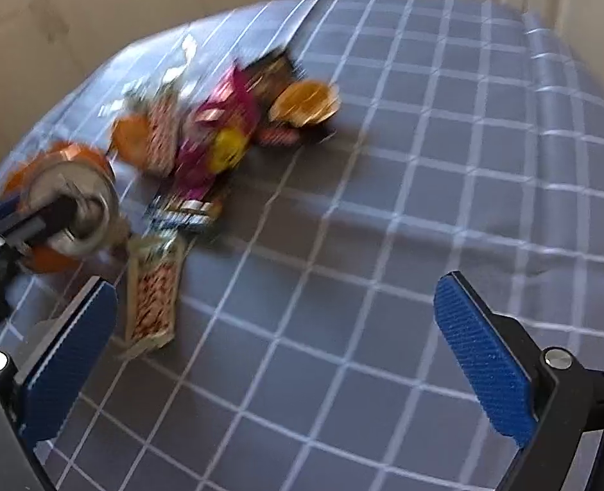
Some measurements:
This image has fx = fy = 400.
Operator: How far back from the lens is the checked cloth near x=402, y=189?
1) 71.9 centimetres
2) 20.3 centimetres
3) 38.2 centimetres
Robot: 2
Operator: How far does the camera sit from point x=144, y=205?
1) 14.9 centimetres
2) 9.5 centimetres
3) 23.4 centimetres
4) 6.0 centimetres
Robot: 3
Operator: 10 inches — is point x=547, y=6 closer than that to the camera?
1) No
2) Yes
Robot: 1
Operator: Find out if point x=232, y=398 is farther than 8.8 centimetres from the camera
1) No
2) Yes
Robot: 2
